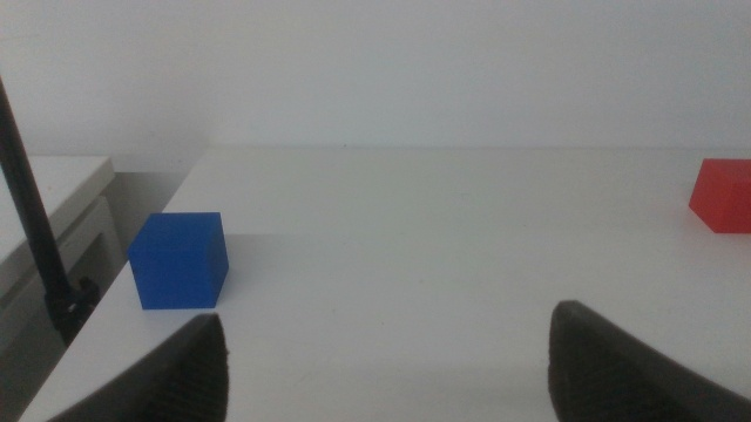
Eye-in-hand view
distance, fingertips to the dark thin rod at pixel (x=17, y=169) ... 42.2 centimetres
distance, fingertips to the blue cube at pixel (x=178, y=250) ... 27.9 centimetres
